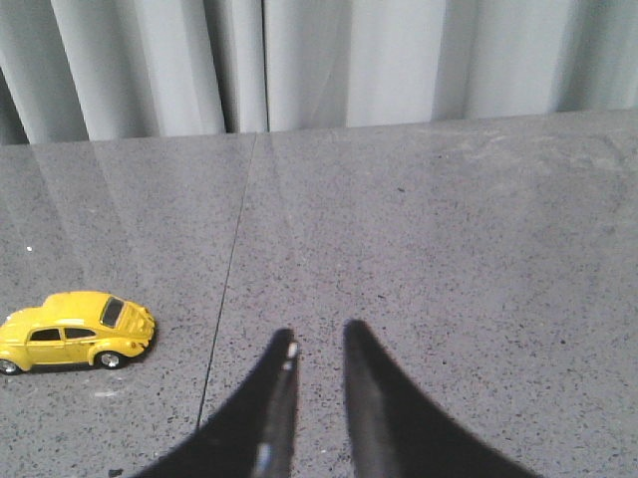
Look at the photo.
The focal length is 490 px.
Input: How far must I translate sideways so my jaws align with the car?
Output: left by 14.9 cm
